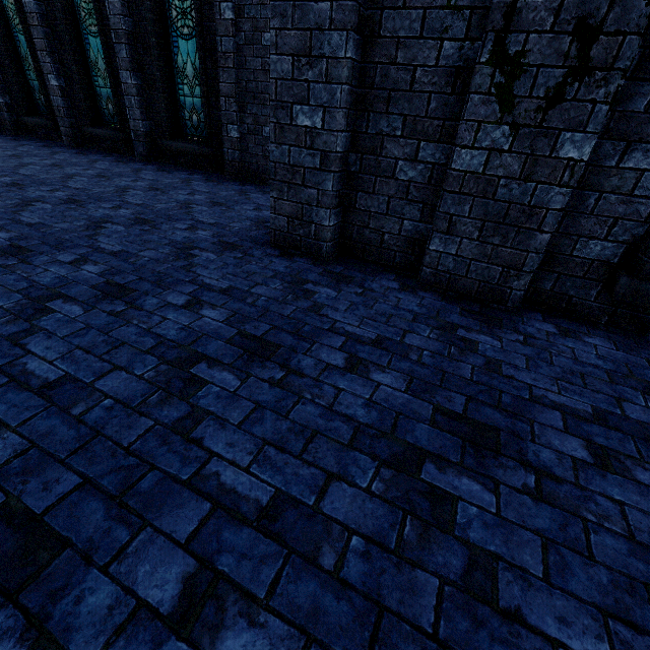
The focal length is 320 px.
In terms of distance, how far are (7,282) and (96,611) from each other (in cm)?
292

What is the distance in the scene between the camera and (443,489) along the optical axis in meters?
1.57

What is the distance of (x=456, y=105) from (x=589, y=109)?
101 cm

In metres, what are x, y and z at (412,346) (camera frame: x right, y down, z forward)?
(0.69, 0.17, 2.55)

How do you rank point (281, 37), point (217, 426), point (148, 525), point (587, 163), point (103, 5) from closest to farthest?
1. point (148, 525)
2. point (217, 426)
3. point (587, 163)
4. point (281, 37)
5. point (103, 5)

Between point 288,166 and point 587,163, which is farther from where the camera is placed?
point 288,166

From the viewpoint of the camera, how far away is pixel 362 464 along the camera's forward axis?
1.64m

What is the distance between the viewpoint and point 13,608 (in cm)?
107

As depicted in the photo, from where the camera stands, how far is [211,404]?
6.14ft

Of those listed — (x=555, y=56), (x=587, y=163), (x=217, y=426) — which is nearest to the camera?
(x=217, y=426)

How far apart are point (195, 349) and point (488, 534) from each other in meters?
1.97

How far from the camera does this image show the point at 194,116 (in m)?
7.95

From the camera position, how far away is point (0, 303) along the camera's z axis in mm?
2527

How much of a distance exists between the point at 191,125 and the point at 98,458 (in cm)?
893

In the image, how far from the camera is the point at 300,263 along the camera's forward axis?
3.76 meters

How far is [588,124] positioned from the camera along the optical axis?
2.40 metres

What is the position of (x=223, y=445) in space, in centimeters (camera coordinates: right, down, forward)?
(-51, 61, 166)

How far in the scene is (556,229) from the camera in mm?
3002

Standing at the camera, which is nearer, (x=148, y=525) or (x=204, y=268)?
(x=148, y=525)

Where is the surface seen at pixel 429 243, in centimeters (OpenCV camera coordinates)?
(106, -83, 330)

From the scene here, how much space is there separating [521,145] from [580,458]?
2339mm

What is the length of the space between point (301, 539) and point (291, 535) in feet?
0.13
